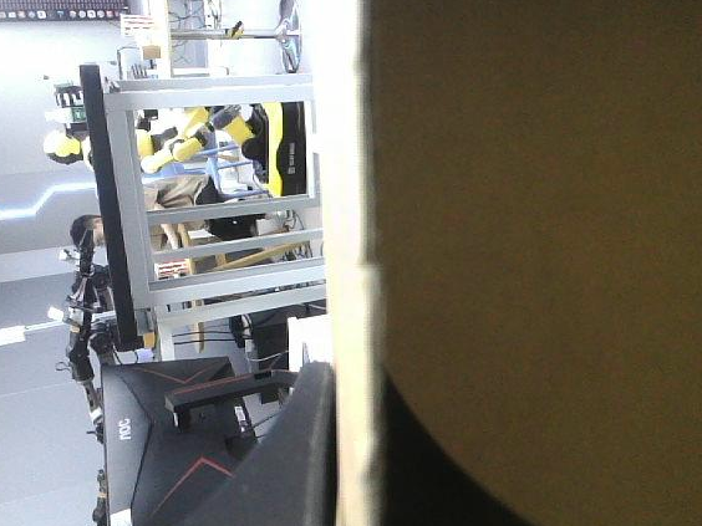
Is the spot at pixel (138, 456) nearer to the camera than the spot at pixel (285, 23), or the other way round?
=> the spot at pixel (138, 456)
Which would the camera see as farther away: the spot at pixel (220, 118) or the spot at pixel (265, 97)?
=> the spot at pixel (220, 118)
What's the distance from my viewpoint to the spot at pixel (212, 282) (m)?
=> about 1.69 m
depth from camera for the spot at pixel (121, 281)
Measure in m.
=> about 1.56 m
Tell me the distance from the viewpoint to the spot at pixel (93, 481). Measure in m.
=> about 3.07 m
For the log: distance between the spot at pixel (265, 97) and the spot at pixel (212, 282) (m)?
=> about 0.52 m
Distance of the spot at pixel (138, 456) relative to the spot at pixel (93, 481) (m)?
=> about 1.94 m
